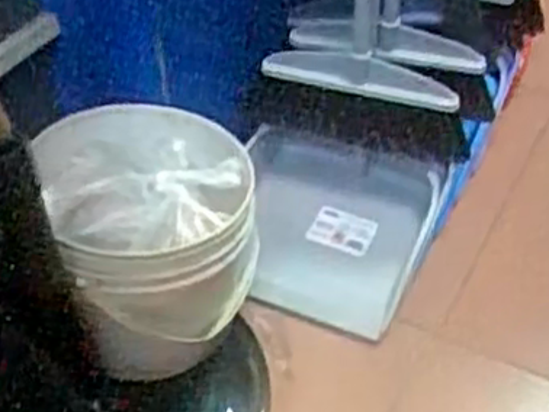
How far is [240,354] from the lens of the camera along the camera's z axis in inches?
47.38

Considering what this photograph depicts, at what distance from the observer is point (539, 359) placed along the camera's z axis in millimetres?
1181

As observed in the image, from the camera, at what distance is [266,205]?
1.298 m

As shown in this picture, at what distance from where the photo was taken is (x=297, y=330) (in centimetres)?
117.5

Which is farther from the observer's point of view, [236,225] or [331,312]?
[331,312]

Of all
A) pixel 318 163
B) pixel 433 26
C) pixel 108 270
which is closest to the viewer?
pixel 108 270

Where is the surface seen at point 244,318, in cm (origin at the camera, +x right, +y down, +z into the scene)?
(-3.6, 13.6, 117.1)

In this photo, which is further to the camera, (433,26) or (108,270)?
(433,26)

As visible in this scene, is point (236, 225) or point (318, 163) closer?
point (236, 225)

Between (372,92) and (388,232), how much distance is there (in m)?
0.182

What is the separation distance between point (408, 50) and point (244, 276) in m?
0.333

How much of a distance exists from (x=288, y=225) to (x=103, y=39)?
336mm

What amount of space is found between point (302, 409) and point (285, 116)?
0.361 meters

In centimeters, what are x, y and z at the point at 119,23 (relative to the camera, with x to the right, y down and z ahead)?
(-18.9, -22.3, 120.8)

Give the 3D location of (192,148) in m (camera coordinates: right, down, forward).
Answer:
(-0.088, -0.061, 1.049)

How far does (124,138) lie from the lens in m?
1.058

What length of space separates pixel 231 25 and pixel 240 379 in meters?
0.433

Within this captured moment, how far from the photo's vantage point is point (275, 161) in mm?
1269

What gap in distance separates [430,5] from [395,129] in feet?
0.546

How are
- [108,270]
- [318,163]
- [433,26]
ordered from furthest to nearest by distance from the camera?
[318,163] → [433,26] → [108,270]

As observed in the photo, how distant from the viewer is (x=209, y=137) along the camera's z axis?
106.9 centimetres

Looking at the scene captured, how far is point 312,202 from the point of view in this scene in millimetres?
1276

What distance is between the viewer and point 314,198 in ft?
4.178
